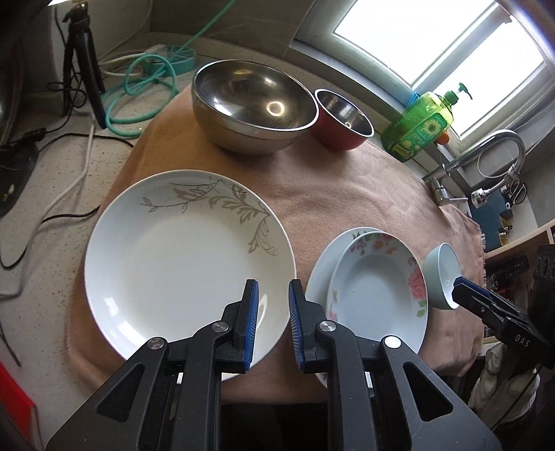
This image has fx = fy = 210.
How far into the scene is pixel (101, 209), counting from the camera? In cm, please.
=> Somewhere near 14.5 cm.
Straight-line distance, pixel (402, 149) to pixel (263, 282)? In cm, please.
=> I get 45.8 cm.
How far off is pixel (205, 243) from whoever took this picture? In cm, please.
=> Estimated at 18.3 cm.
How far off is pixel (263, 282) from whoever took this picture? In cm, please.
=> That's 18.5 cm.
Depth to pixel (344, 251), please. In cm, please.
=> About 18.8 cm from the camera.
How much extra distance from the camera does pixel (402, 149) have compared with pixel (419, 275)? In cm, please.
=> The gap is 18.7 cm.
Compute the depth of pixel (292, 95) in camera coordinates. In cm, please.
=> About 22.8 cm from the camera.
